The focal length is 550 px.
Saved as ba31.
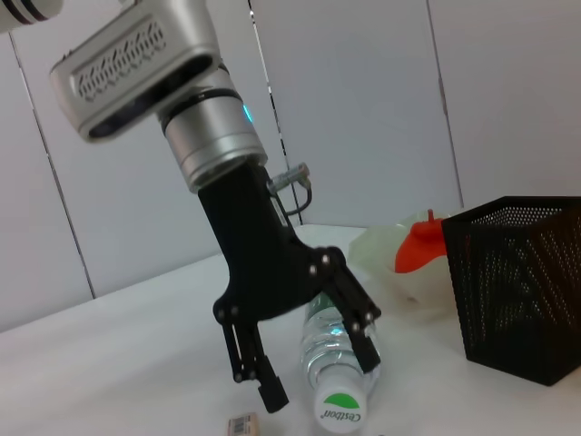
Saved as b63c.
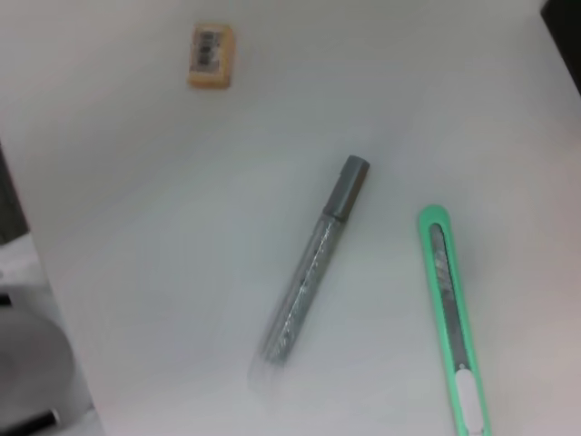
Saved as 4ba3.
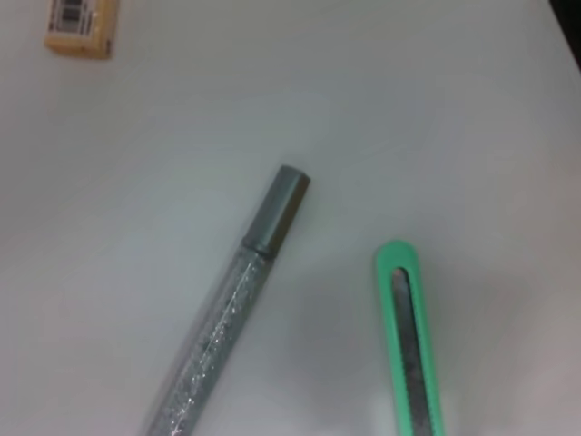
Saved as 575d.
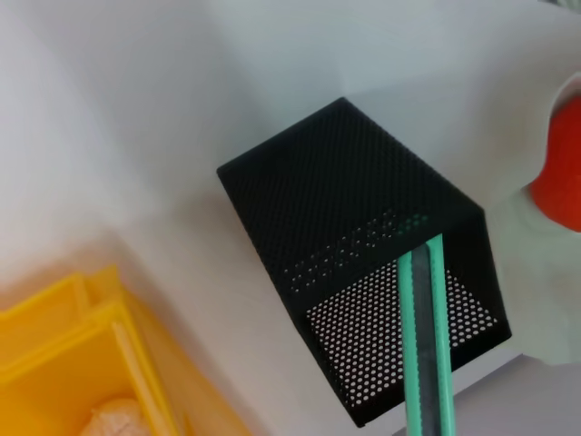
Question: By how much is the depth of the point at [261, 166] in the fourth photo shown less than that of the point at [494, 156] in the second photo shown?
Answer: 0.038 m.

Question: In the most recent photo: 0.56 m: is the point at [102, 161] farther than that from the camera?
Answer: Nope.

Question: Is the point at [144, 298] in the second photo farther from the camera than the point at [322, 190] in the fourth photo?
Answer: Yep.

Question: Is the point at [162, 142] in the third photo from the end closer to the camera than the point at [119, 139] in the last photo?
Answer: Nope.

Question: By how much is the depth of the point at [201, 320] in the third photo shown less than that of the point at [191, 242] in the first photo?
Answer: 0.767 m.

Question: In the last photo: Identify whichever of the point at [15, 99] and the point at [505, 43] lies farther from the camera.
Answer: The point at [505, 43].

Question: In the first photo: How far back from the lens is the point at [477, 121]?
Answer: 0.680 m.

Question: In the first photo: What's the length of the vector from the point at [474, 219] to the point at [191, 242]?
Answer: 0.638 m.

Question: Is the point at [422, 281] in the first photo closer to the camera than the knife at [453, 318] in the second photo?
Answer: Nope.

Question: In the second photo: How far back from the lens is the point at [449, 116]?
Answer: 0.287 m.

